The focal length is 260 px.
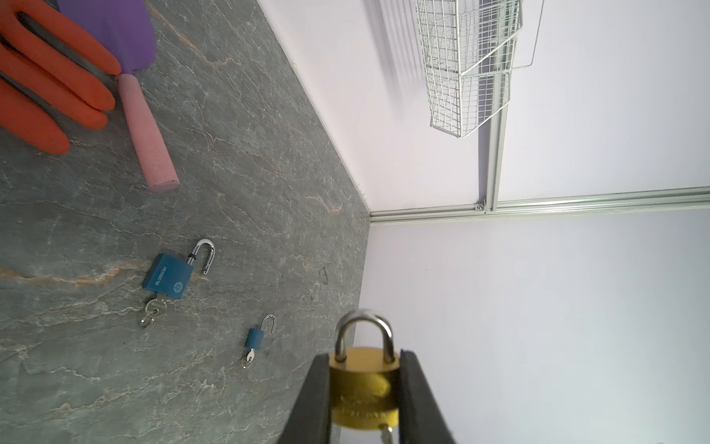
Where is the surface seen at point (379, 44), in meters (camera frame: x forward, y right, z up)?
(0.499, 0.049, 0.319)

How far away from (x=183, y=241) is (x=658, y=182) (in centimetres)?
102.4

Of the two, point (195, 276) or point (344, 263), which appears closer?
point (195, 276)

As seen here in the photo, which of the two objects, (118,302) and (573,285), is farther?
(573,285)

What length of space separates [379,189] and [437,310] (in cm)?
38.6

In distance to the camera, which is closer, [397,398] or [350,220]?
[397,398]

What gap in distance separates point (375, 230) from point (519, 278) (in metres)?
0.45

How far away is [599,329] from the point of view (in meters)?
0.60

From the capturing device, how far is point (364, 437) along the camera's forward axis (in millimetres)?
80

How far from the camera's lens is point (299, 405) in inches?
2.72

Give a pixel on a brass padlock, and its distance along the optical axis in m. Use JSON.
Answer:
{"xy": [362, 389], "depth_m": 0.075}

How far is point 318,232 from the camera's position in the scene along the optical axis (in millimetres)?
578

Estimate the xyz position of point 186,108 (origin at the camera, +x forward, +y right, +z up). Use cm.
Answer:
(31.2, -19.9, 12.5)

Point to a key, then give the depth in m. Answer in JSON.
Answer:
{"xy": [386, 435], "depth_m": 0.060}

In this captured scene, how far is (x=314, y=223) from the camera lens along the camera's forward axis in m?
0.57

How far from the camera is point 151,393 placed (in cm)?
26.3

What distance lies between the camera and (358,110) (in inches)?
24.53

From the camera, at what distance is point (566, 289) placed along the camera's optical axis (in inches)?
26.12

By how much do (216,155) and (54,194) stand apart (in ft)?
0.53
